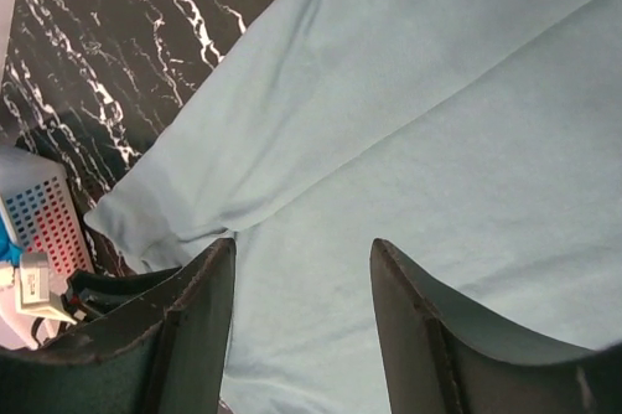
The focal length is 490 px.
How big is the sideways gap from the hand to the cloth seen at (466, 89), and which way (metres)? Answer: Roughly 0.093 m to the right for the cloth seen at (466, 89).
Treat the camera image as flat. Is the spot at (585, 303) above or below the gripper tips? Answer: In the camera image, the spot at (585, 303) is below the gripper tips.
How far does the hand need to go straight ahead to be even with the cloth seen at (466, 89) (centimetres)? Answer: 13.5 cm.
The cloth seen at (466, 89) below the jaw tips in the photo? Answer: No.
